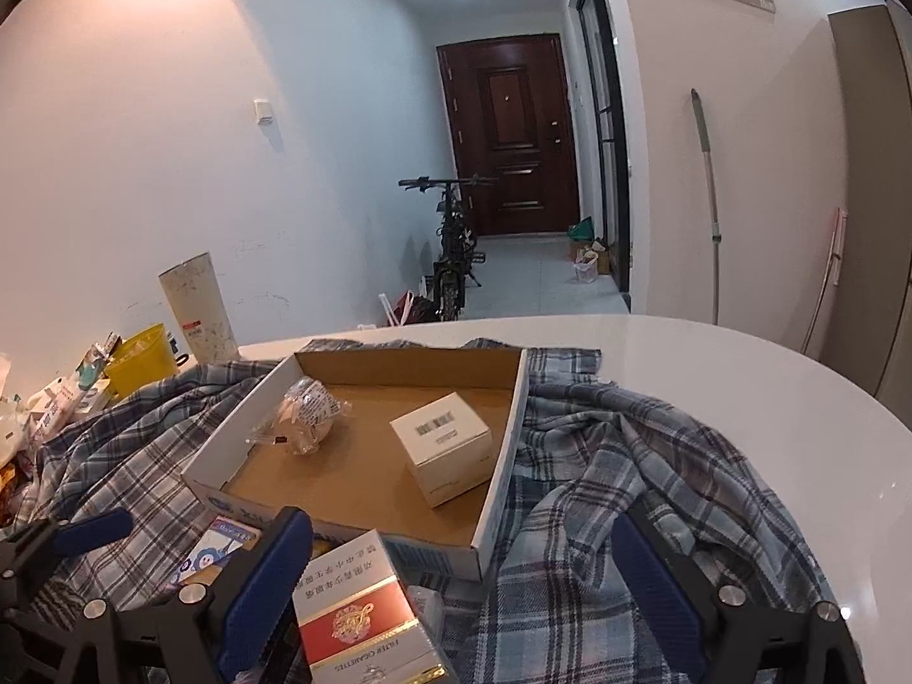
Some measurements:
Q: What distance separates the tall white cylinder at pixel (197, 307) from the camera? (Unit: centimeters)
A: 43.6 cm
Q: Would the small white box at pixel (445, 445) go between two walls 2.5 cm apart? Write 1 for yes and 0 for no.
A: 0
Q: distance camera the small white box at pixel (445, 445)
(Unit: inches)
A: 9.3 in
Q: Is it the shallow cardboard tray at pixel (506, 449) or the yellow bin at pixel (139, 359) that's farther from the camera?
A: The yellow bin
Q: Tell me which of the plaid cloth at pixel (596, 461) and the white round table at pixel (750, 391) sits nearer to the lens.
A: The plaid cloth
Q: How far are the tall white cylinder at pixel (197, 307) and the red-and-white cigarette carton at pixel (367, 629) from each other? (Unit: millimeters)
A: 482 mm
